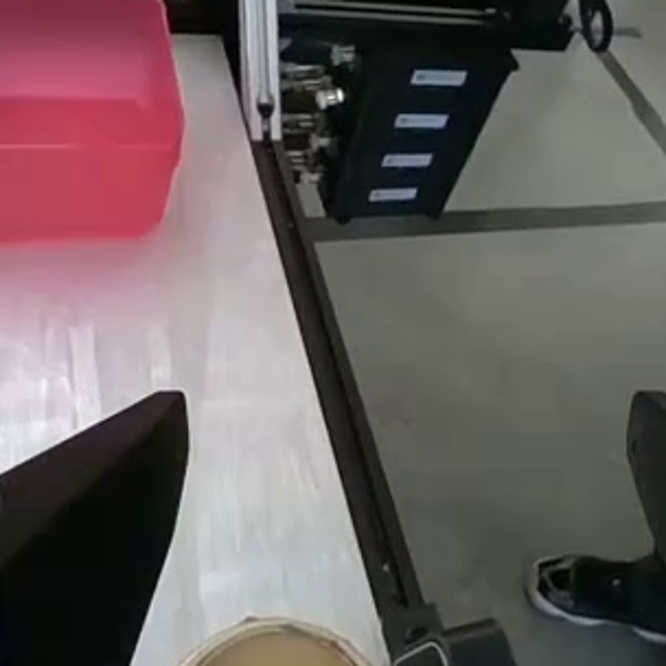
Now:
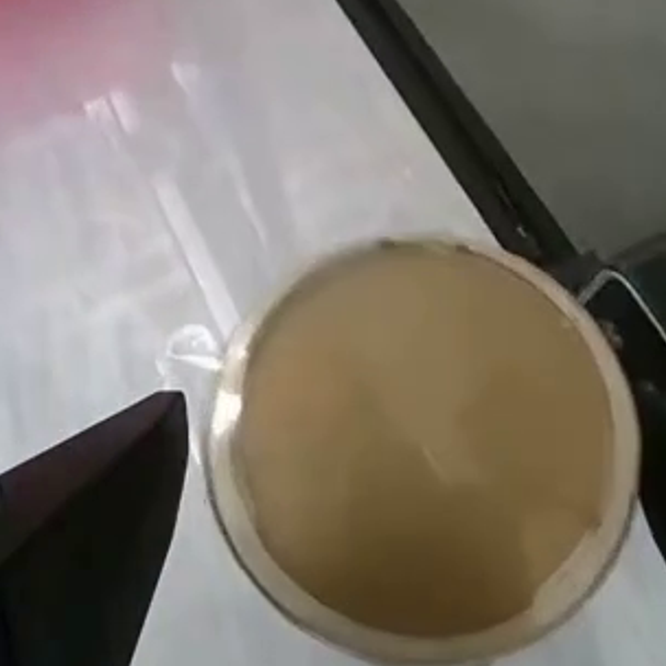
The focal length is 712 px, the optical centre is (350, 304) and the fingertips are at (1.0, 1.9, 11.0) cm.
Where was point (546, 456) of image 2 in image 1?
out of view
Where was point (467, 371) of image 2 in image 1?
out of view
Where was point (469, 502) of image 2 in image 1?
out of view
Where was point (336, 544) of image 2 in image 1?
out of view
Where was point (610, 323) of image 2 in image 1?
out of view
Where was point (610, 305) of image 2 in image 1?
[427, 663]
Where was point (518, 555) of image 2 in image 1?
out of view
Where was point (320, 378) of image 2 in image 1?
out of view
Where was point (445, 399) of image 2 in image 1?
out of view
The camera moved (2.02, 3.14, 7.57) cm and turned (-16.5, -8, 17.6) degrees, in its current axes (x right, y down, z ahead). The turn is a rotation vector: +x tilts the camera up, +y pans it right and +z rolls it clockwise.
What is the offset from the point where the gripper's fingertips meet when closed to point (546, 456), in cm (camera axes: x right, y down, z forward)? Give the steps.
In image 1: out of view, so can't triangulate
Depth ≈ 9.7 cm
Right of the camera = (x - centre x) × depth / focal length = (546 - 350) × 9.7 / 712 = 2.7 cm
Down from the camera = (y - centre y) × depth / focal length = (456 - 304) × 9.7 / 712 = 2.1 cm
From the fingertips = (right, down, depth) - fingertips = (2.7, 2.1, 9.7) - (1.0, 1.9, 11.0) = (1.7, 0.2, -1.3) cm
If I closed now, would that point be between the fingertips? yes
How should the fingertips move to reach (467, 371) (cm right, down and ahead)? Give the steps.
In image 1: out of view, so can't triangulate
Depth ≈ 10.2 cm
Right of the camera = (x - centre x) × depth / focal length = (467 - 350) × 10.2 / 712 = 1.7 cm
Down from the camera = (y - centre y) × depth / focal length = (371 - 304) × 10.2 / 712 = 1.0 cm
From the fingertips = (right, down, depth) - fingertips = (1.7, 1.0, 10.2) - (1.0, 1.9, 11.0) = (0.7, -0.9, -0.8) cm
If I closed now, would that point be between the fingertips? maybe
